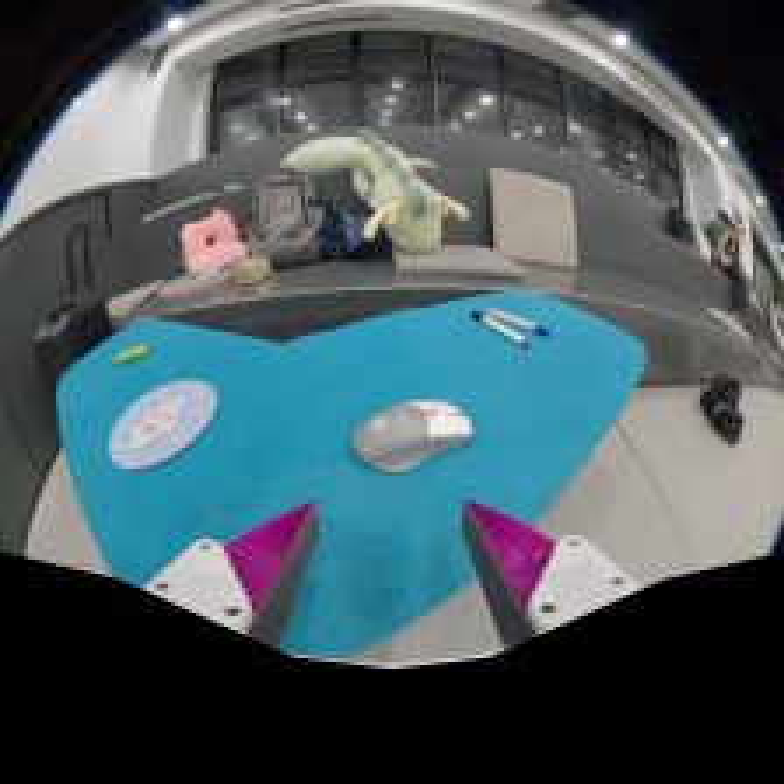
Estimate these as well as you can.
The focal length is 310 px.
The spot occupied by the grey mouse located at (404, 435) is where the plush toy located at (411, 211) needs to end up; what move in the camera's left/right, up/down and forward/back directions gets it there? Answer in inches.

left 2.1 inches / down 26.1 inches / back 25.1 inches

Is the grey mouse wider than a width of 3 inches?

no

